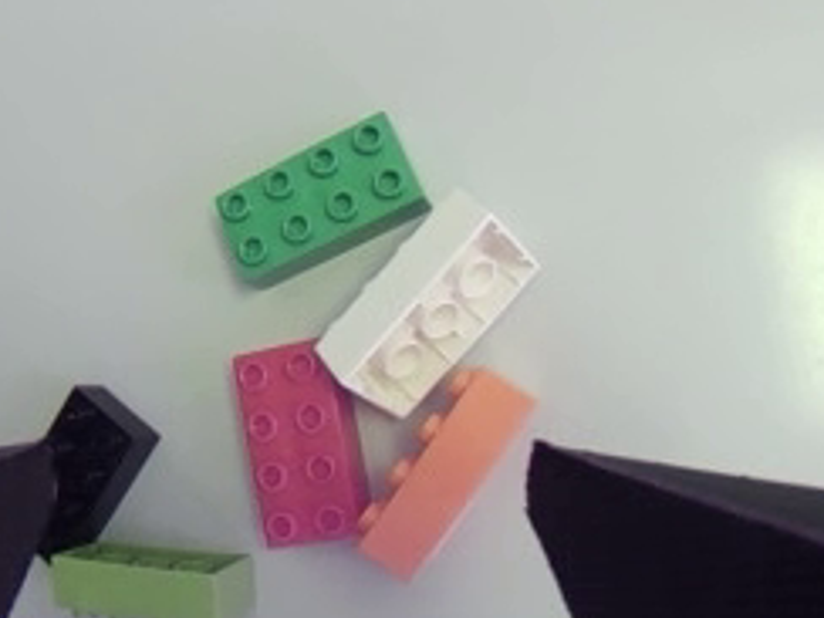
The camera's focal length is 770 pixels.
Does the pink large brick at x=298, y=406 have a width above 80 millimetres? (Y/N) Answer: N.
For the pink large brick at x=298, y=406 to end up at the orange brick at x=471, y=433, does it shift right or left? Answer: Right.
